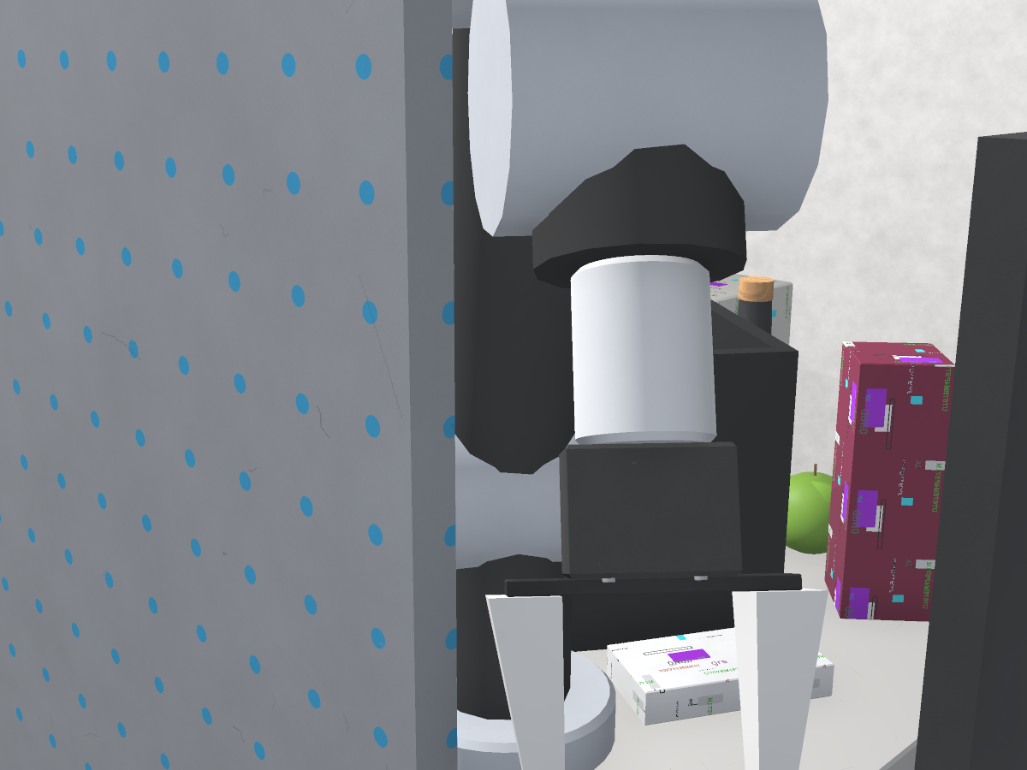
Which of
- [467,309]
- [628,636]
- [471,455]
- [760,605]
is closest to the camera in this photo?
[760,605]

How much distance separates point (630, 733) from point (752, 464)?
0.215 m

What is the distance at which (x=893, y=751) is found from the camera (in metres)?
0.786

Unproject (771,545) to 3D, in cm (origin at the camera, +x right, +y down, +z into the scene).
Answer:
(19.0, 11.8, 91.9)

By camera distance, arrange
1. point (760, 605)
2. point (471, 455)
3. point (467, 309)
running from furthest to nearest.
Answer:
point (471, 455) → point (467, 309) → point (760, 605)

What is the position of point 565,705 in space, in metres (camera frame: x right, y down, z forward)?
(0.032, 0.197, 0.770)

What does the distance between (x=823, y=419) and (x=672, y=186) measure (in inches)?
129.36

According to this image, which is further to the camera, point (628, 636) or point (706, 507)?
point (628, 636)

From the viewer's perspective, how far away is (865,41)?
130.91 inches

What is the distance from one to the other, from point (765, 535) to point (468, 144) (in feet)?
1.424

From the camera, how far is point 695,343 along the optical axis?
460 millimetres

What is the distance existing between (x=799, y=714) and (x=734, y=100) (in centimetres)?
22.2

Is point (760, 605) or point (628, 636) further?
point (628, 636)

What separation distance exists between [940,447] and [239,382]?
2.024ft

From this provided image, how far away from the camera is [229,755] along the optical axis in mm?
537

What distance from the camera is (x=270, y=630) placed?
495 mm

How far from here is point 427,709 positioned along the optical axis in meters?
0.442

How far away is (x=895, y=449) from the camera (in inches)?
36.58

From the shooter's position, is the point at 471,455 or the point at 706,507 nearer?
the point at 706,507

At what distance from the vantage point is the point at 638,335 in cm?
45.4

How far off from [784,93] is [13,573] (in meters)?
0.471

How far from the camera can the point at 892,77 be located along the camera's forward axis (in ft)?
10.865

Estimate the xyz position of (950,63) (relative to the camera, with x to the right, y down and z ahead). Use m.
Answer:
(1.130, -0.831, 3.232)
